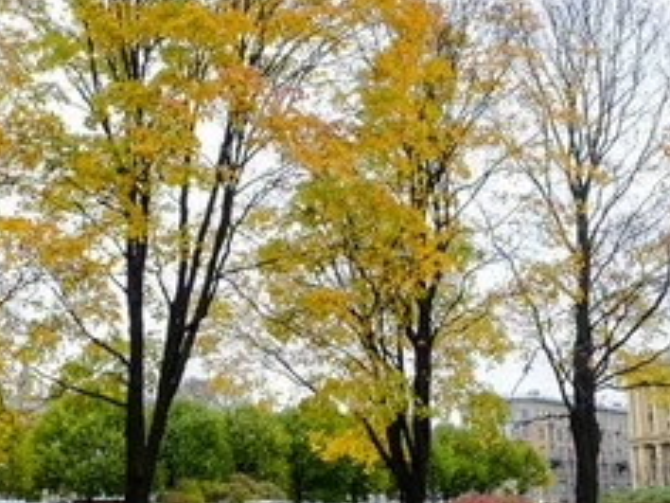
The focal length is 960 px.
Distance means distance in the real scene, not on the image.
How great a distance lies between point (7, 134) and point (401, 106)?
7.20 m

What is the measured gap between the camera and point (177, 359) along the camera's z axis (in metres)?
18.6

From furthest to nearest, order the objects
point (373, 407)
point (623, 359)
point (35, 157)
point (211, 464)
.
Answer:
point (211, 464)
point (623, 359)
point (373, 407)
point (35, 157)

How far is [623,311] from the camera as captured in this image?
22693 mm

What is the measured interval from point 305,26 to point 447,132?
4995 millimetres

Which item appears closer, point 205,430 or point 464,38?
point 464,38

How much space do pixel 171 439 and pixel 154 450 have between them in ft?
98.3

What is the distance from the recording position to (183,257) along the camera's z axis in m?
18.2

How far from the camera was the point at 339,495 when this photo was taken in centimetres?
5889

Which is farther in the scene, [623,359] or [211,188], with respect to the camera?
[623,359]

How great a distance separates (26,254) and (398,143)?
760 cm

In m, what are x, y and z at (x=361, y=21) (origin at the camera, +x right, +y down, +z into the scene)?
(0.52, -4.52, 19.35)

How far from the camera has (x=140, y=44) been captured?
59.4ft

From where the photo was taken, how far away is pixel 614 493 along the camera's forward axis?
174ft

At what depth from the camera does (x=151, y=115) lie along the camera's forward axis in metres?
17.1

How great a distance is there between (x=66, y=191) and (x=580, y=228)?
12.2 m

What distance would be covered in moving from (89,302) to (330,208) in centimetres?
506

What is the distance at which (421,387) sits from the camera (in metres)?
21.5

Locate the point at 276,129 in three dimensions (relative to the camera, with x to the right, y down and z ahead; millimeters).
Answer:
(-1057, -2168, 17383)

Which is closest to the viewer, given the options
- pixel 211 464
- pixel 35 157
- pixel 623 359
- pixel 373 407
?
pixel 35 157

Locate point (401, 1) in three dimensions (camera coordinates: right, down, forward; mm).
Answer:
(1305, -4919, 19409)

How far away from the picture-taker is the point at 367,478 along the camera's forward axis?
56831mm
